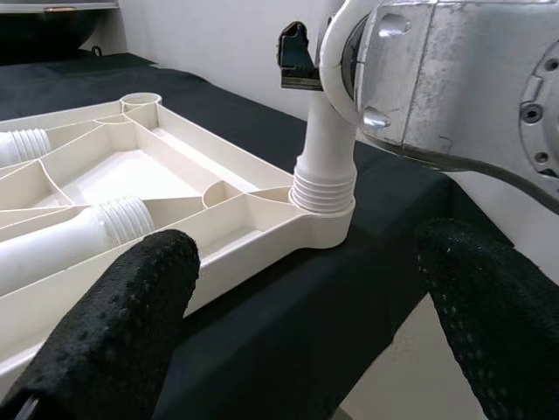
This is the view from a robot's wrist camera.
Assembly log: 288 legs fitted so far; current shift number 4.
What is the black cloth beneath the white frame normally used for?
Covering and protecting a surface.

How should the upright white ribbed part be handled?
It should be gripped firmly without crushing and kept upright, in line with the corner of the frame.

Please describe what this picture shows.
A white plastic frame with ribbed cylindrical parts rests on a black cloth, with one such part standing upright at a corner beside a grey mechanical arm, while two black textured gripper fingers appear in the foreground.

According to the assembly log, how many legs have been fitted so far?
The log states that 288 legs have been fitted so far.

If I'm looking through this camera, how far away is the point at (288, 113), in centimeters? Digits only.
61.4

